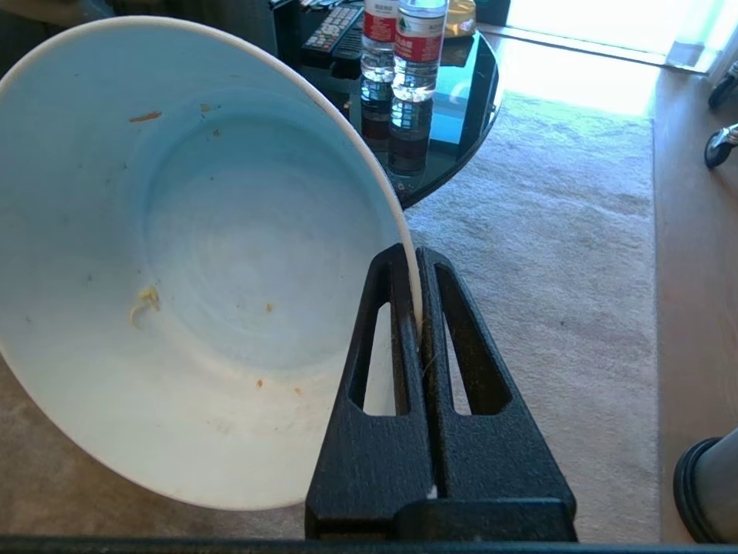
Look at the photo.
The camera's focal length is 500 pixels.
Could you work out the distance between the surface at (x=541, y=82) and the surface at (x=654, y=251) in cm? Roughly 82 cm.
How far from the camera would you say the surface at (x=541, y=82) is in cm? Roughly 171 cm.
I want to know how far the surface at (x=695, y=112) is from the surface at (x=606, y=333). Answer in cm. Roughly 108 cm.
